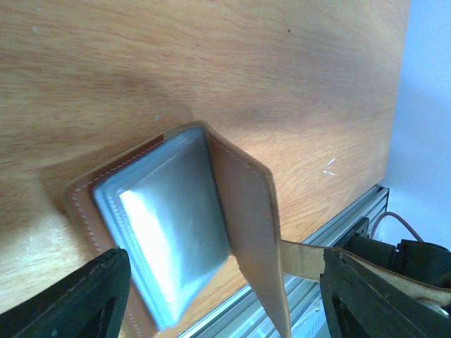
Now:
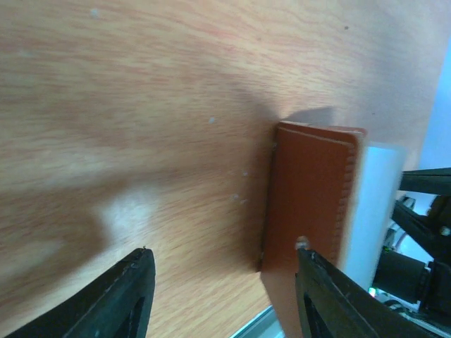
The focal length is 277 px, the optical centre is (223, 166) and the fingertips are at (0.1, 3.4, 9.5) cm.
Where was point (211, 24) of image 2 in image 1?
[148, 35]
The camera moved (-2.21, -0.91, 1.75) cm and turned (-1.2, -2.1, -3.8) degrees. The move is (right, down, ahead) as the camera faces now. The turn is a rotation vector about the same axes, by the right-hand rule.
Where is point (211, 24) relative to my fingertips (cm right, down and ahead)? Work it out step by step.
Match in image 1: (148, 35)
Lens distortion: small
Without the rotation = (148, 35) rotated by (1.2, 2.1, 3.8) degrees = (167, 25)
Parallax in x = 167 - 211 = -44 px
Pixels from centre = 167 - 223 = -56 px
Depth = (focal length · move right - pixels from centre · move ahead) / parallax = (277 · (-2.21) - (-56) · 1.75) / (-44) = (-612.17 - (-98)) / (-44) = -514.17 / (-44) = 11.7 cm
Right of the camera = (x - centre x) · depth / focal length = (211 - 223) · 11.7 / 277 = -0.5 cm
Down from the camera = (y - centre y) · depth / focal length = (24 - 166) · 11.7 / 277 = -6.0 cm
Offset = (right, down, depth) - fingertips = (-0.5, -6.0, 11.7) - (0.1, 3.4, 9.5) = (-0.6, -9.4, 2.2) cm
If I closed now, would that point be between the fingertips? no
